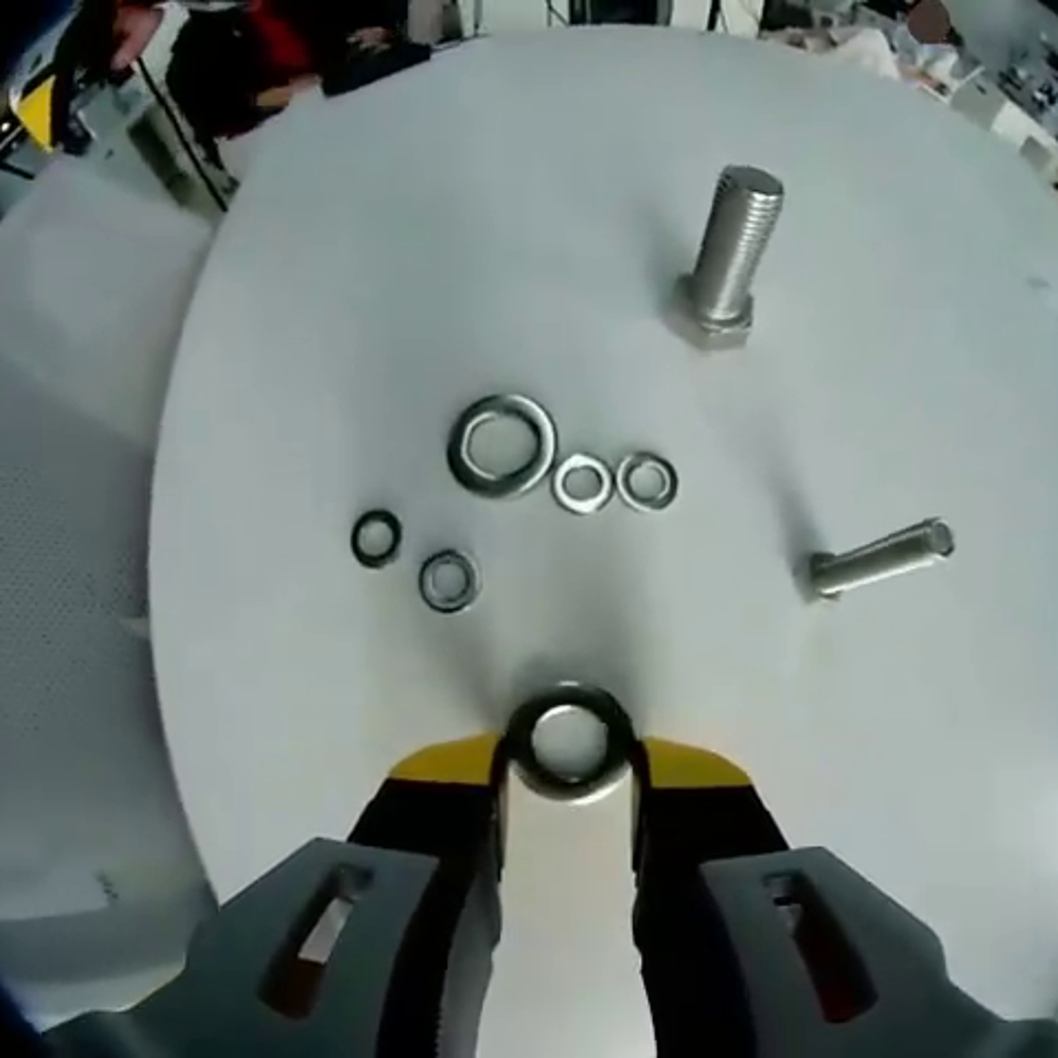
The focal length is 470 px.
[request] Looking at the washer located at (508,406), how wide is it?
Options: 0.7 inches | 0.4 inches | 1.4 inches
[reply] 1.4 inches
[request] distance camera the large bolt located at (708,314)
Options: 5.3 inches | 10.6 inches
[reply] 5.3 inches
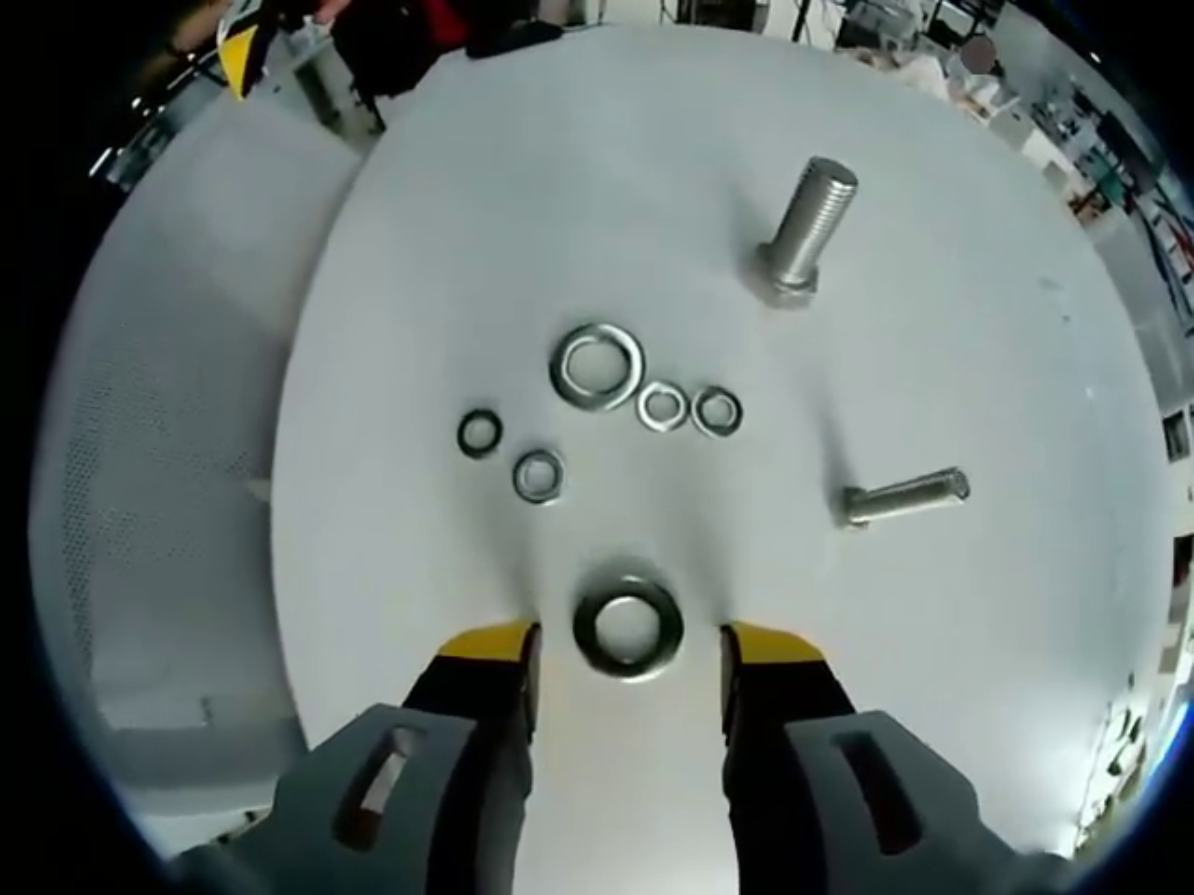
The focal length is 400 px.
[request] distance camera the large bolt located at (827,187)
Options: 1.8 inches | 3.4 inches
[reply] 3.4 inches
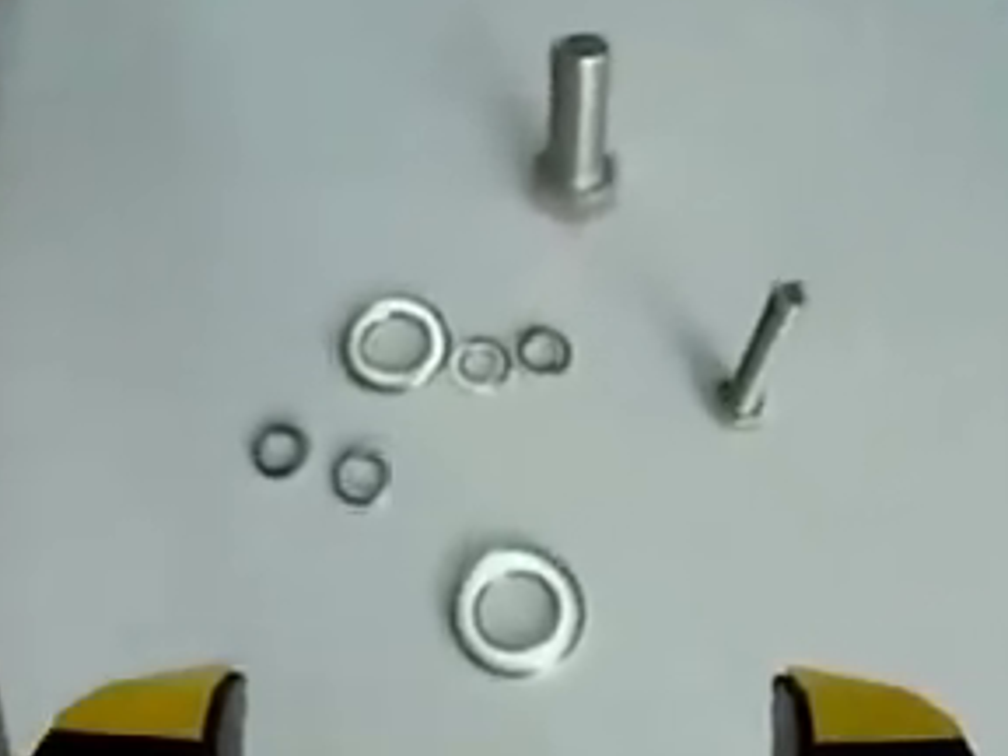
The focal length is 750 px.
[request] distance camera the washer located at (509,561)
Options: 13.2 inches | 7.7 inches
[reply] 7.7 inches
